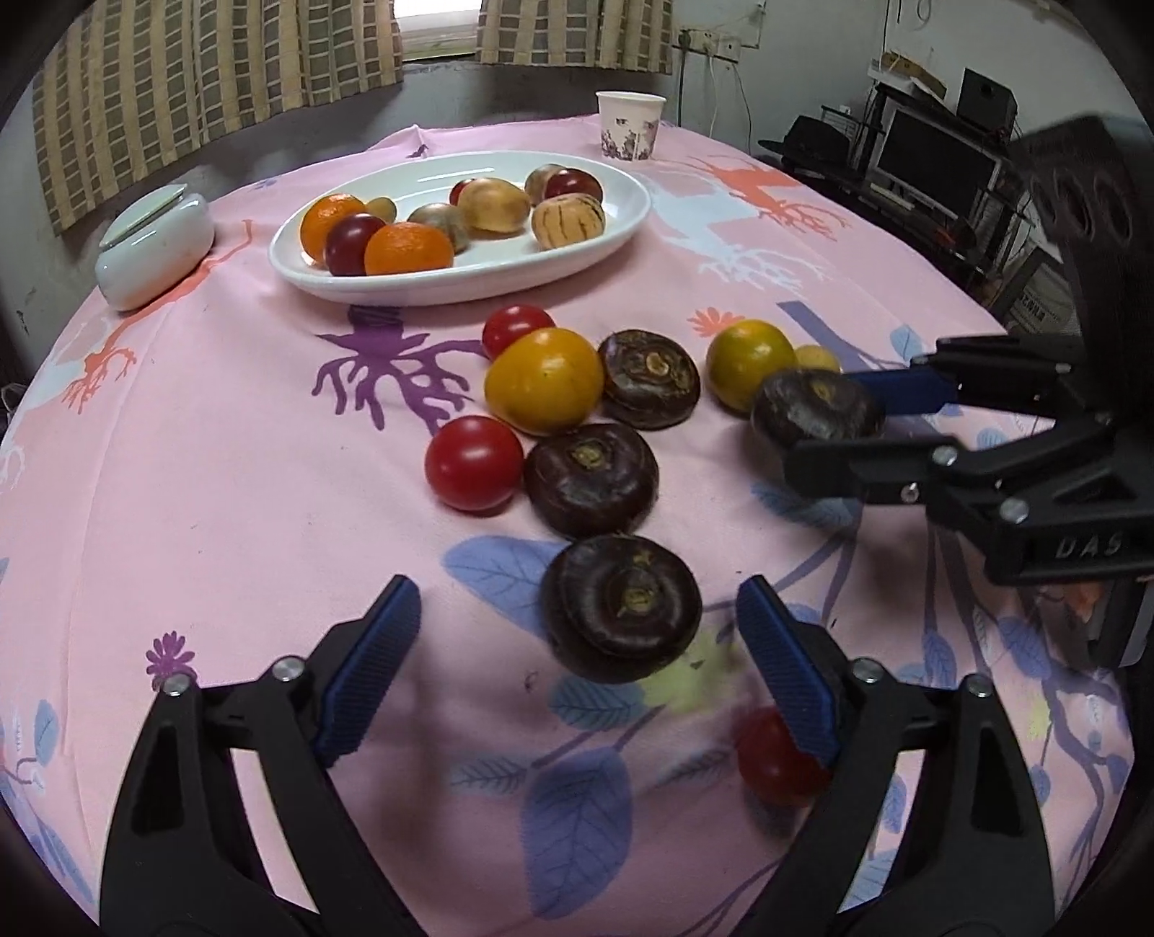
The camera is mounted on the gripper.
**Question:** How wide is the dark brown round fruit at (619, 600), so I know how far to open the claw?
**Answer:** 4.2 cm

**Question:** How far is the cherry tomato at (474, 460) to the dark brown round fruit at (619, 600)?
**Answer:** 5.8 cm

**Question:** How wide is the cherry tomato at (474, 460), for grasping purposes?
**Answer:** 3.1 cm

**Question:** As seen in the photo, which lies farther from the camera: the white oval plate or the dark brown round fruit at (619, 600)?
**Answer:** the white oval plate

